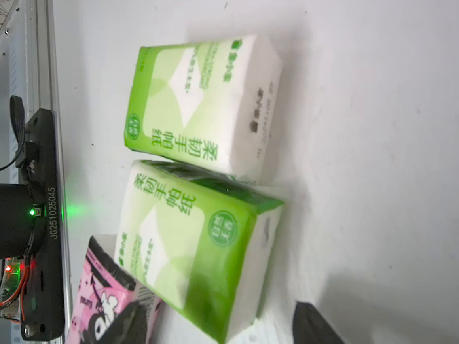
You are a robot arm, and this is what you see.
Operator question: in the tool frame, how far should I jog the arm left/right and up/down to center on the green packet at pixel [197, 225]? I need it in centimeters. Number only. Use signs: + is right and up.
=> -0.6, 2.0
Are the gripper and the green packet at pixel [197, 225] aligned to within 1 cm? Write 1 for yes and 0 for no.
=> 0
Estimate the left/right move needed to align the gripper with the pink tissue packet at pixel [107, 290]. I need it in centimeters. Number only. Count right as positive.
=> -5.5
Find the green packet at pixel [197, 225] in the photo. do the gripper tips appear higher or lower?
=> lower
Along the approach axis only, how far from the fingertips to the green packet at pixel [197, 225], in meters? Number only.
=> 0.023
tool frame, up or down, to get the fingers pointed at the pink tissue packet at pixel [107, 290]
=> down
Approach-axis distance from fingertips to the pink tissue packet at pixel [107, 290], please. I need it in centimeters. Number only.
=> 3.4
